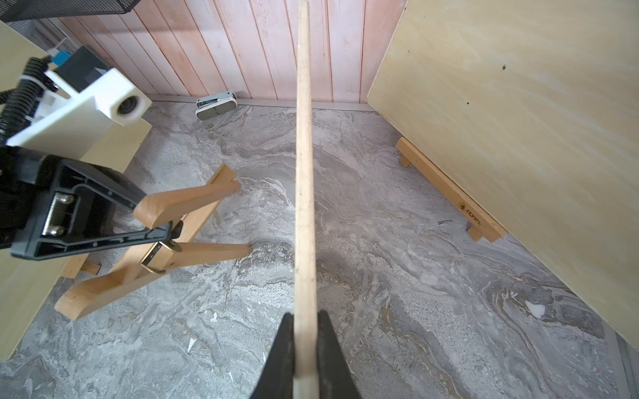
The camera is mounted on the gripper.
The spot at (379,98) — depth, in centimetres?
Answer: About 39.9 cm.
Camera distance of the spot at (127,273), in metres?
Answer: About 0.166 m.
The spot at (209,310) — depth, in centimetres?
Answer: About 37.5 cm.
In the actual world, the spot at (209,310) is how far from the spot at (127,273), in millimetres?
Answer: About 246 mm.
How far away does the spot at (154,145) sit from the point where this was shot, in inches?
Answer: About 22.5 in.
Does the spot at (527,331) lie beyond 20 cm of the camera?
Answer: Yes.
